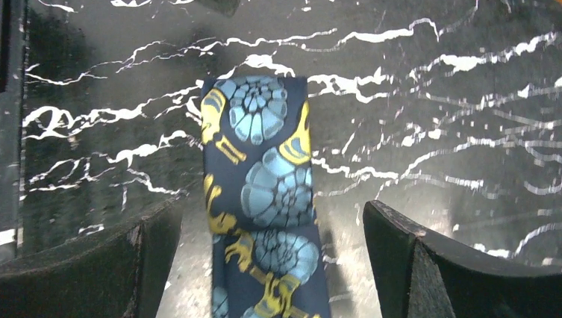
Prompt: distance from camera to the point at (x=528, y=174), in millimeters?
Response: 229 millimeters.

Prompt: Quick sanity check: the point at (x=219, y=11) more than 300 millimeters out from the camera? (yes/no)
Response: No.

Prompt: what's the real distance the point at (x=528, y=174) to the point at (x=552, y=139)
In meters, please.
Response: 0.036 meters.

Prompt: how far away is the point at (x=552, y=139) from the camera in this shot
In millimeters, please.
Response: 236 millimeters.

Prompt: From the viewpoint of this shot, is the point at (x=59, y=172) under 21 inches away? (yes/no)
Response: Yes.

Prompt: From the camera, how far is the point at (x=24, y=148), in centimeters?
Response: 24.2 centimeters.

